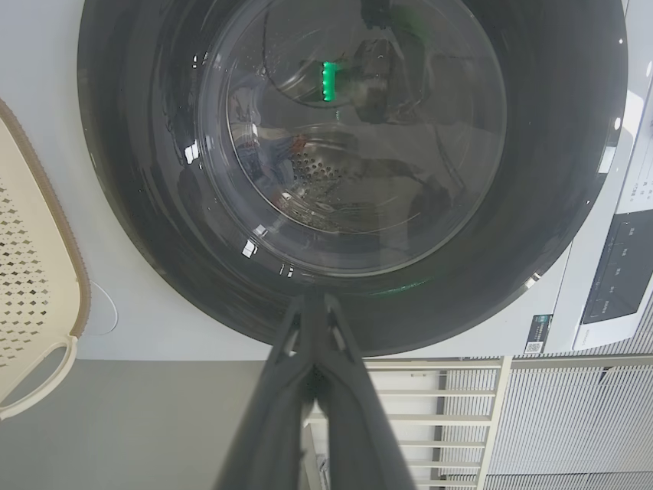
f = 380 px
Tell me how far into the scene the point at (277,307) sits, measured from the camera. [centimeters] 40.6 cm from the camera.
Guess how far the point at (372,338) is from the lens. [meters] Around 0.398 m.
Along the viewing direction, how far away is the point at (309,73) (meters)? About 0.333 m.
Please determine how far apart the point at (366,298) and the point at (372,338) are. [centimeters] ~4.2 cm
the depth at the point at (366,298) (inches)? Roughly 16.0 in from the viewpoint.
